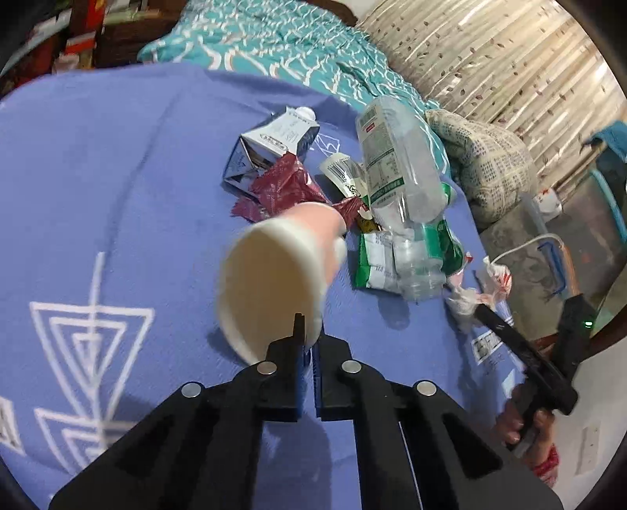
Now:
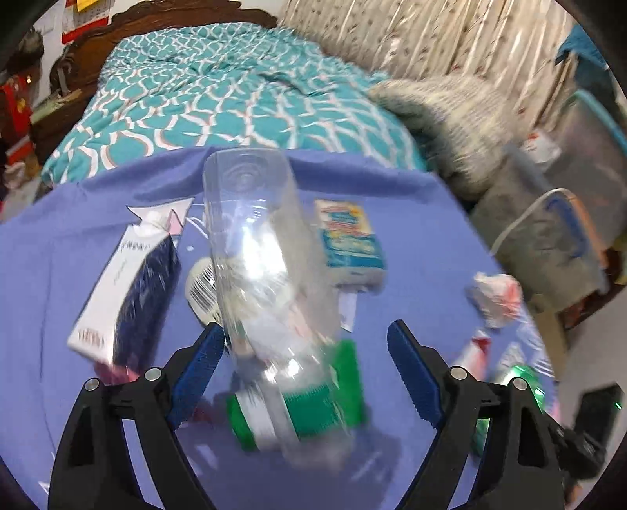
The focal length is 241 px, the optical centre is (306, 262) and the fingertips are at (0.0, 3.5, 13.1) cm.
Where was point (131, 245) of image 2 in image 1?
[297, 116]
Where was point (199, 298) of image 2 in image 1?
[337, 172]
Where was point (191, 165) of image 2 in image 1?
[310, 101]
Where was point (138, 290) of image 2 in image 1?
[306, 141]
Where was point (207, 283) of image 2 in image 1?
[345, 165]
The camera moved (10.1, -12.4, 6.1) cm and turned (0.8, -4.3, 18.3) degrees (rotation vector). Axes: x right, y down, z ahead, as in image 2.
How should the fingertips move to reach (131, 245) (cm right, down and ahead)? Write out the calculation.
In image 1: (297, 116)
Lens distortion: too large to triangulate
Depth by eye: about 15.6 cm
Right of the camera: about -14.1 cm
Down from the camera: about -1.4 cm
From the fingertips = (right, down, depth) - fingertips = (-14.1, -1.4, 15.6) - (0.0, 3.5, 13.1) = (-14.1, -4.9, 2.5) cm
If I closed now, would that point be between the fingertips? no
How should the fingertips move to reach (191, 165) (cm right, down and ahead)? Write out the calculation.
In image 1: (310, 101)
Lens distortion: too large to triangulate
Depth by eye: about 27.1 cm
Right of the camera: about -15.2 cm
Down from the camera: about -12.7 cm
From the fingertips = (right, down, depth) - fingertips = (-15.2, -12.7, 27.1) - (0.0, 3.5, 13.1) = (-15.2, -16.2, 14.0) cm
If I closed now, would that point be between the fingertips? no
